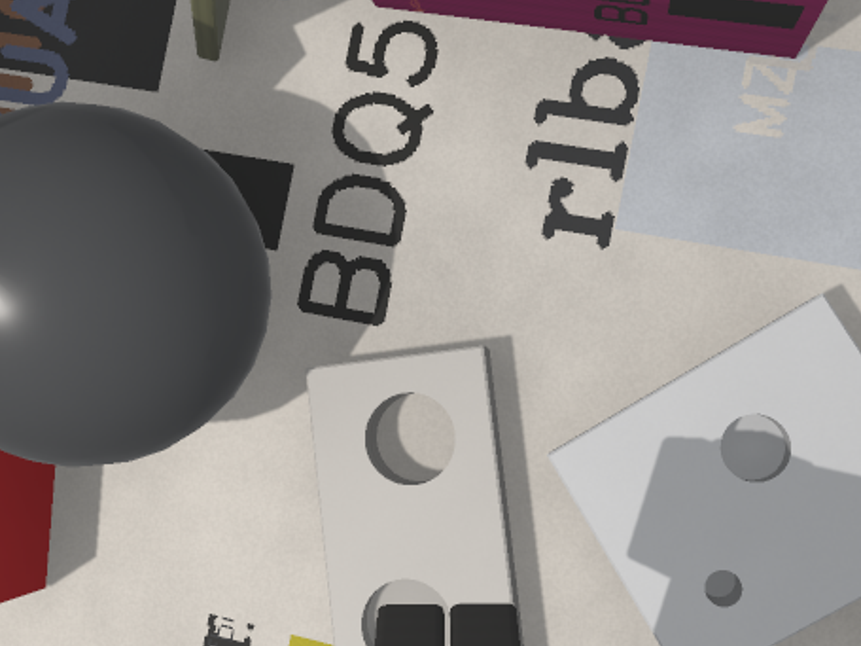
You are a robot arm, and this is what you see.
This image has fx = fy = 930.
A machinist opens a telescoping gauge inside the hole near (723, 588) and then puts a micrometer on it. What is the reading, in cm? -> about 0.7 centimetres
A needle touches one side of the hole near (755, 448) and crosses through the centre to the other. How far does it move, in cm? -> about 1.3 centimetres
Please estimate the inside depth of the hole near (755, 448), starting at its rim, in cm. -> about 0.6 centimetres
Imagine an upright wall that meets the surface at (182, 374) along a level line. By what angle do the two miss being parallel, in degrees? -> about 26°
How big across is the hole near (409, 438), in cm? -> about 1.9 centimetres
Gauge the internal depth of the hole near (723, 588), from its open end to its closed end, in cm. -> about 0.9 centimetres
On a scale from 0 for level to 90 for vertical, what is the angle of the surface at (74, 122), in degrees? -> about 52°
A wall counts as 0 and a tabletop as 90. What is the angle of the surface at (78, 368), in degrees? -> about 53°
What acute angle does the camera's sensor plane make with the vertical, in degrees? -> about 78°
